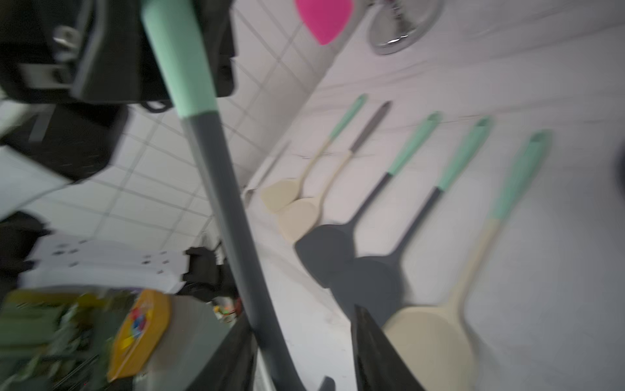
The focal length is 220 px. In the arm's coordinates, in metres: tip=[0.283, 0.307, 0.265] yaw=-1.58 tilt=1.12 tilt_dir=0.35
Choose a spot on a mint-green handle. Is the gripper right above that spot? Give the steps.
Mint-green handle: at (474, 140)
Spot straight below the gripper: (305, 320)
Offset right in the image ≈ 0.120 m
Offset up in the image ≈ 0.211 m
Image right, in the arm's axes = (cos(yaw), sin(yaw)) = (cos(-1.58), sin(-1.58)) = (-0.009, -1.000)
Image up, in the arm's axes = (-sin(yaw), cos(yaw)) = (1.000, -0.009)
Move = offset right × image right + offset up × image up = 0.120 × (-0.009, -1.000) + 0.211 × (1.000, -0.009) = (0.210, -0.122) m
Goal = tip + move = (0.283, 0.307) + (0.210, -0.122) = (0.493, 0.185) m
Distance to move = √(0.210² + (-0.122)²) = 0.243 m
Lined up (within 0.02 m)? 0.243 ≥ 0.02, so no
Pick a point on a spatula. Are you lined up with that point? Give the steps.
Spatula: at (324, 249)
Spot straight below the gripper: (305, 320)
Offset right in the image ≈ -0.129 m (measured parallel to the ground, though from here the point appears right of the landing spot)
Offset up in the image ≈ 0.115 m
Image right, in the arm's axes = (cos(yaw), sin(yaw)) = (cos(-1.58), sin(-1.58)) = (-0.009, -1.000)
Image up, in the arm's axes = (-sin(yaw), cos(yaw)) = (1.000, -0.009)
Move = offset right × image right + offset up × image up = -0.129 × (-0.009, -1.000) + 0.115 × (1.000, -0.009) = (0.116, 0.128) m
Goal = tip + move = (0.283, 0.307) + (0.116, 0.128) = (0.399, 0.435) m
Distance to move = √(0.116² + 0.128²) = 0.173 m
Lined up (within 0.02 m)? 0.173 ≥ 0.02, so no
